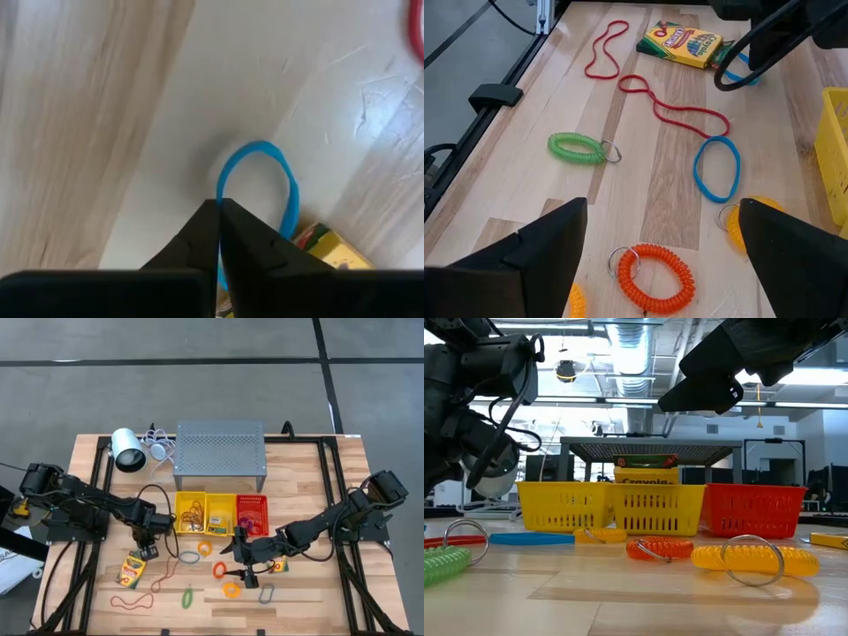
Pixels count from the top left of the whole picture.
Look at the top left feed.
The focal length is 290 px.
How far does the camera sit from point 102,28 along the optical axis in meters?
0.08

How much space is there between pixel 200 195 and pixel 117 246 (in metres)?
0.04

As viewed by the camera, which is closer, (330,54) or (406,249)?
(330,54)

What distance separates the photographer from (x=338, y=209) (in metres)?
0.13

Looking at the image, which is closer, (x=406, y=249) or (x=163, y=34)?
(x=163, y=34)

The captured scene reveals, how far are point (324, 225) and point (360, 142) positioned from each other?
41mm

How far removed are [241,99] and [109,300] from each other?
0.256ft

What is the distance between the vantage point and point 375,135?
0.12 meters

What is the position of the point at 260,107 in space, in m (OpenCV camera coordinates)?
(0.017, -0.018, 0.102)

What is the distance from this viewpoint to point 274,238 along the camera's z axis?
0.242 ft

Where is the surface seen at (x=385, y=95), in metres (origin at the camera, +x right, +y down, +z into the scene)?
(0.065, -0.024, 0.112)

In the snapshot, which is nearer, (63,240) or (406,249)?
(63,240)

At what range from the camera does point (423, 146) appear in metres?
0.13

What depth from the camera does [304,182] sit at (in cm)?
12.1

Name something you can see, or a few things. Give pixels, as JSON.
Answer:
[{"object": "blue band", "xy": [258, 191]}]

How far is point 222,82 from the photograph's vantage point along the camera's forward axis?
0.310 ft

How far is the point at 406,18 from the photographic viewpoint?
0.10 m

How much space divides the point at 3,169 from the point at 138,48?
2.34 inches
